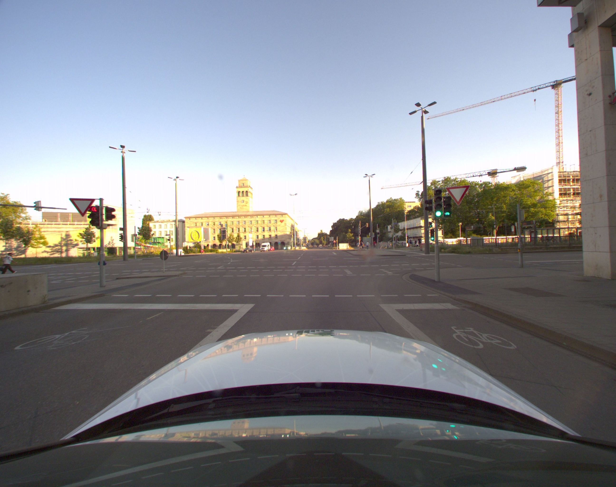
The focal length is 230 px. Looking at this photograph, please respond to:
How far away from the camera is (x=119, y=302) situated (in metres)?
6.58

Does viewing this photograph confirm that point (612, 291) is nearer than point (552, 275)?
Yes

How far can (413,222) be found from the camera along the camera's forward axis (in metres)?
71.6

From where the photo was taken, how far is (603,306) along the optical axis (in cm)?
546

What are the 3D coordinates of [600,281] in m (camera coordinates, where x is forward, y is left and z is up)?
(7.90, -9.88, -1.34)

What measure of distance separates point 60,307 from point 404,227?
73060mm

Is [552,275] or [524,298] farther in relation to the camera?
[552,275]

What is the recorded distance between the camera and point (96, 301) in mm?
6766

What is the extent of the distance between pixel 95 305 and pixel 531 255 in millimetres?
28356

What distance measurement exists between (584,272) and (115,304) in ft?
53.5

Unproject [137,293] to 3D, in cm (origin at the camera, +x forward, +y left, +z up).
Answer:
(779, 592, -171)

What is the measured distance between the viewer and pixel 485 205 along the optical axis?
221 feet

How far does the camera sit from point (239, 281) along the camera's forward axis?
10073mm

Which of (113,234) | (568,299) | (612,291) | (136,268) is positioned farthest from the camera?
(113,234)

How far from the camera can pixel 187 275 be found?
13028mm

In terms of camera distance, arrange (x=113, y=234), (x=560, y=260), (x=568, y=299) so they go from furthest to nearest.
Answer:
(x=113, y=234) > (x=560, y=260) > (x=568, y=299)

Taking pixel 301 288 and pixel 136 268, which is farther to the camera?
pixel 136 268

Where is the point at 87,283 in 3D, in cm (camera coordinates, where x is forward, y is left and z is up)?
(1137, 1111, -203)

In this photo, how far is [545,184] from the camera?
6929cm

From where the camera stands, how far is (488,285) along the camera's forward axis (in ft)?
26.7

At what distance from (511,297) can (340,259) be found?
51.5 ft

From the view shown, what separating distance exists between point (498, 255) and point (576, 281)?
49.3ft

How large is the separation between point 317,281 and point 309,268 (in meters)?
4.87
